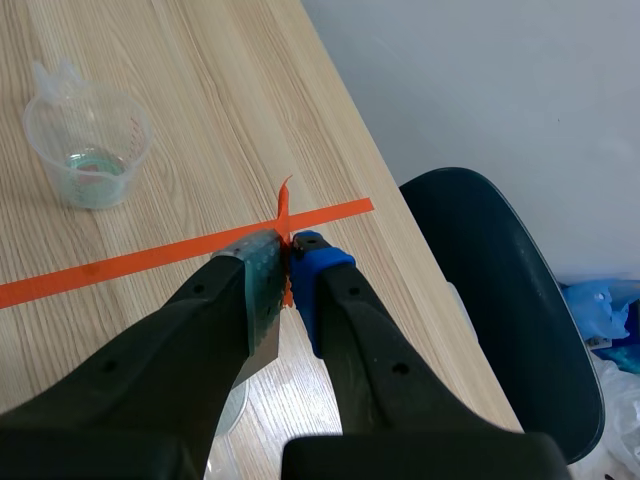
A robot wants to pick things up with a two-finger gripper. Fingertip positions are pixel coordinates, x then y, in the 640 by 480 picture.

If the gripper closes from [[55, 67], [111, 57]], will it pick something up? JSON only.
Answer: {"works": false, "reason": "misses"}

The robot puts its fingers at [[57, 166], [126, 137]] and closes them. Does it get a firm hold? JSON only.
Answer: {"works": false, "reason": "too_narrow"}

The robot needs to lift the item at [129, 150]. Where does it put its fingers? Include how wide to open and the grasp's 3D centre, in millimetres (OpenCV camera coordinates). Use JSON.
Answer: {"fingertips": [[114, 148], [166, 130]], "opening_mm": 52, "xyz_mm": [-172, -92, 364]}

